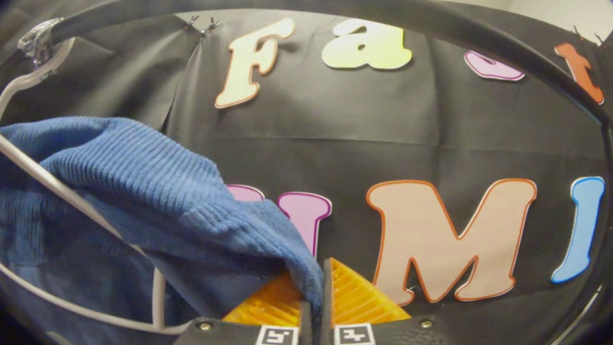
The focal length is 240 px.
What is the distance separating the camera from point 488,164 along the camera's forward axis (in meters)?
0.362

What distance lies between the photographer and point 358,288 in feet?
0.326

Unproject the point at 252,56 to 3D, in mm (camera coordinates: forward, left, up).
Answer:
(647, 175, 411)

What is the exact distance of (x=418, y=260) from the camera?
372mm

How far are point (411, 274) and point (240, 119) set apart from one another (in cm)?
57.9

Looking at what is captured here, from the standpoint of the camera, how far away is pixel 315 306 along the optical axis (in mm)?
91

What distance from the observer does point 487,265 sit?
321mm

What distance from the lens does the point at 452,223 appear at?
0.359m

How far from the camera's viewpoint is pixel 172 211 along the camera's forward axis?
9.5cm

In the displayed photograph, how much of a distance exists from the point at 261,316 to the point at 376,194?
35.1 cm

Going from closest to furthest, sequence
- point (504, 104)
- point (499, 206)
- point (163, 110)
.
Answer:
point (499, 206) → point (504, 104) → point (163, 110)

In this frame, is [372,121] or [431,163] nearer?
[431,163]

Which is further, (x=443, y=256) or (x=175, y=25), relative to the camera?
(x=175, y=25)

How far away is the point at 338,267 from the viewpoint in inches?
4.82

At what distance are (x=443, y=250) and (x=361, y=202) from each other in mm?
191

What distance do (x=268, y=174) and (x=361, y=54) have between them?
419 mm

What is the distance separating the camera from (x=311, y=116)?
52.2cm

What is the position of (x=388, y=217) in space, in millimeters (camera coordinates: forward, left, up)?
(395, -145, -91)

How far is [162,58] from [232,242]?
944 millimetres

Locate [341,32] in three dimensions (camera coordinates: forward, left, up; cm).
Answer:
(57.3, -9.8, 46.7)

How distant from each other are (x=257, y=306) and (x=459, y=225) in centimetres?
40.8

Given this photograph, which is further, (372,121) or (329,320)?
(372,121)

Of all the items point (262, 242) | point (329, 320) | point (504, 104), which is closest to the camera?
point (329, 320)
